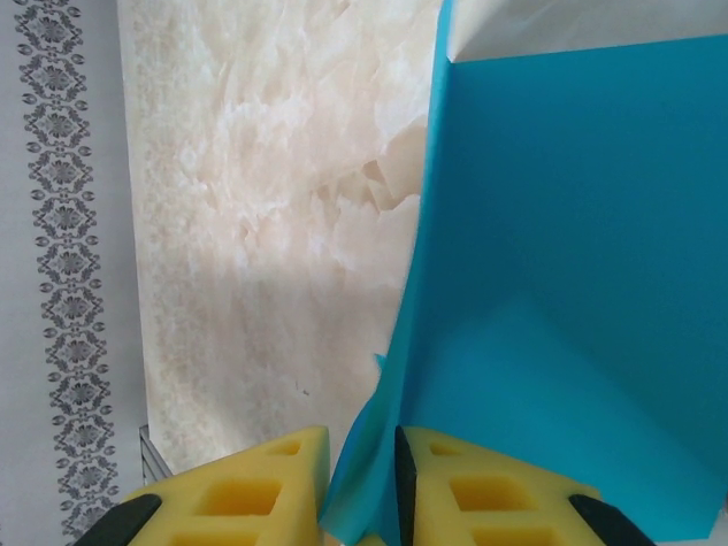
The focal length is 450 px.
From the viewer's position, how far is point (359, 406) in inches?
7.72

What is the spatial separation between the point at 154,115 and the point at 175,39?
9.6cm

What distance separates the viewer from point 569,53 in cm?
11.0

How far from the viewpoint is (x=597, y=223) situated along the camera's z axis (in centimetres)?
10.6

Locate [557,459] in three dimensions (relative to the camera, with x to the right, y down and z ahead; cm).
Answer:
(5.1, 5.0, 11.9)

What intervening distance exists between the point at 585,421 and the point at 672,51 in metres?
0.086

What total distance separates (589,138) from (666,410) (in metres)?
0.064

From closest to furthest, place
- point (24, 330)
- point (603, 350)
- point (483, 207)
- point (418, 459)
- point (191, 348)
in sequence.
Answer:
1. point (418, 459)
2. point (603, 350)
3. point (483, 207)
4. point (191, 348)
5. point (24, 330)

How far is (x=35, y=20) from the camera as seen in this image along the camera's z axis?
0.565 m

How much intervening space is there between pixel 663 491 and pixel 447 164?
0.327 feet

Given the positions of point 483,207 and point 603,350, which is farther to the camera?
point 483,207

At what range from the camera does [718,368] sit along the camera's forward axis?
91 millimetres

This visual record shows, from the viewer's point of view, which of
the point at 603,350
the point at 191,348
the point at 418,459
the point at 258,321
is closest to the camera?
the point at 418,459

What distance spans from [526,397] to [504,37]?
3.95 inches

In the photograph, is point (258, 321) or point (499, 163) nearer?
point (499, 163)

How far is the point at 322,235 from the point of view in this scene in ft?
0.687

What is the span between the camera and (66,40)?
58.4 cm

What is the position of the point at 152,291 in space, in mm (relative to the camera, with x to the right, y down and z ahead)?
(-241, 21, 512)

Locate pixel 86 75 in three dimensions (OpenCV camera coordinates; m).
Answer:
(-0.369, -0.264, 0.598)

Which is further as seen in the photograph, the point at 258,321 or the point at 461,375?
the point at 258,321

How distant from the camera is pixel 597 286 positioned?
10.8cm

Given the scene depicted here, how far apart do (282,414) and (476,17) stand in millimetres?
217

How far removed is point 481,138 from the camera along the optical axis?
5.07 inches
